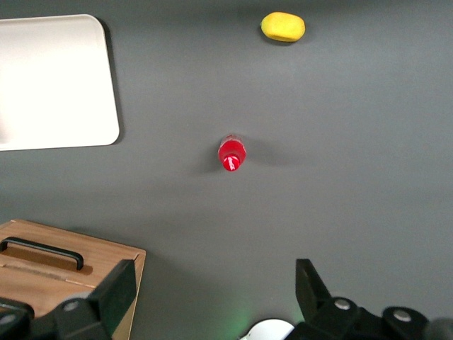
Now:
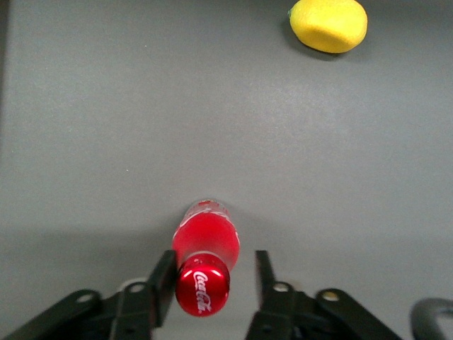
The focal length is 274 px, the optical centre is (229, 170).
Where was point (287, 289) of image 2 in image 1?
on the gripper
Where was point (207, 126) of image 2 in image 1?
[224, 95]
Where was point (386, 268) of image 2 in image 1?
[330, 158]
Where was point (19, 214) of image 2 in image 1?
[140, 153]
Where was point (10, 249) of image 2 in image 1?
[140, 171]
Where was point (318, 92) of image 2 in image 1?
[284, 66]
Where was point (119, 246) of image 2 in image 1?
[190, 163]
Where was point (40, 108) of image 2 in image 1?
[138, 99]
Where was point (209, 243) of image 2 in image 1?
[232, 151]
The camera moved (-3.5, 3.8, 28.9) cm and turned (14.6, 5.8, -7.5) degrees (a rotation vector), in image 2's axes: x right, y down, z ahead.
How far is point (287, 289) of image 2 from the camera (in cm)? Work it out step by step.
In image 1: it moves with the camera, so can't triangulate
Estimated depth ≈ 10.3 cm
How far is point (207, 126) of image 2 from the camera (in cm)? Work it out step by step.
In image 1: (224, 95)
Lens distortion: small
Corrected for the turn = (224, 95) rotated by (-14.6, -5.8, 7.5) degrees = (202, 164)
Shift in y = 164 - 126 = 38 px
Pixels from centre = 164 - 170 = -6 px
Depth = (focal length × move down - pixels from centre × move ahead) / shift = (274 × 3.8 - (-6) × 28.9) / 38 = (1041.2 - (-173.4)) / 38 = 1214.6 / 38 = 32.0 cm
